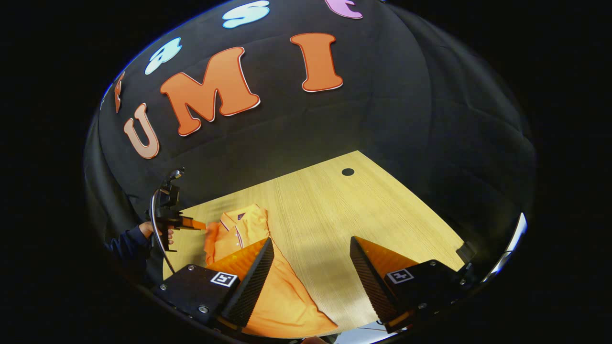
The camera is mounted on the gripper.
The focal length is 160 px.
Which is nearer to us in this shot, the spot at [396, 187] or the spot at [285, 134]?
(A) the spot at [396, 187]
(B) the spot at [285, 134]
A
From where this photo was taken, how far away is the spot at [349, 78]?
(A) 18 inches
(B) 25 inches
A
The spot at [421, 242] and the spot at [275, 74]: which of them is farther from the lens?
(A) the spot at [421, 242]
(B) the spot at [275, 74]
B
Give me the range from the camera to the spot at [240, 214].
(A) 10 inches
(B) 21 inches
B
